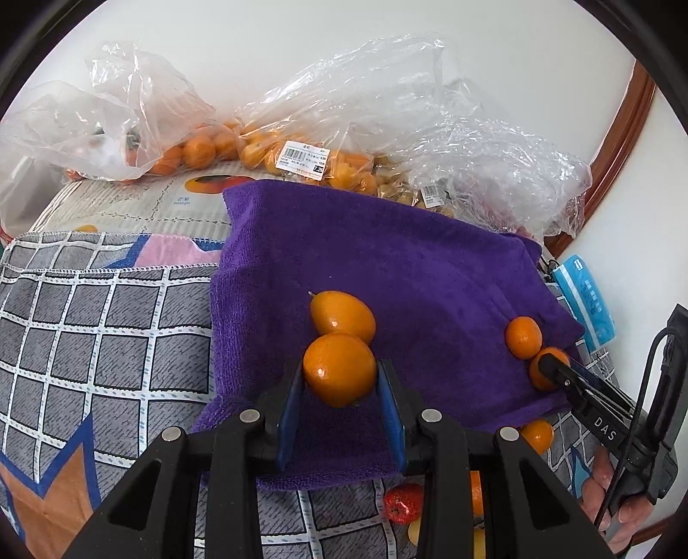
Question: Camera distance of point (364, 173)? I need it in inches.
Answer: 10.8in

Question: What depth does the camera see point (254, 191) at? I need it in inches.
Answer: 7.0in

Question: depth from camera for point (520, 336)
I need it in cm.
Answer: 19.2cm

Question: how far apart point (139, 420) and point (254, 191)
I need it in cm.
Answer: 16.8cm

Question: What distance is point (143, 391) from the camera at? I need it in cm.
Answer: 10.5cm

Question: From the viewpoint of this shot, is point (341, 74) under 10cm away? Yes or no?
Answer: no

